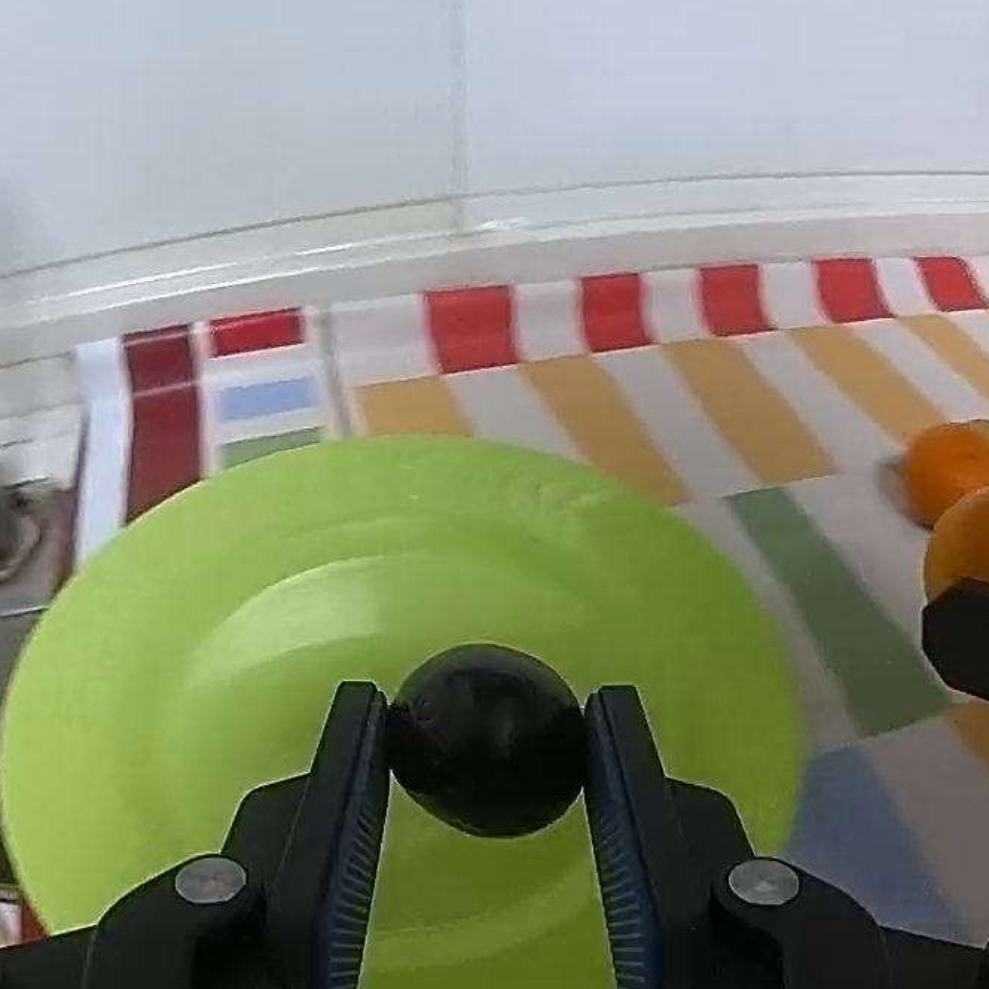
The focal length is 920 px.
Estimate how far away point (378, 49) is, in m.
0.348
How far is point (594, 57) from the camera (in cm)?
37.5
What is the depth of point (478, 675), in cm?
11.8
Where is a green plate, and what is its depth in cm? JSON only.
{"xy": [200, 646], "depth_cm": 26.3}
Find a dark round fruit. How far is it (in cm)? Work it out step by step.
Location: (490, 760)
Edges: (487, 644), (487, 838)
Span in the image = 838 − 644 = 194 px
Real span ≈ 2.6 cm
Depth = focal length × real span / span in the image = 920 × 2.6 / 194 = 12.3 cm
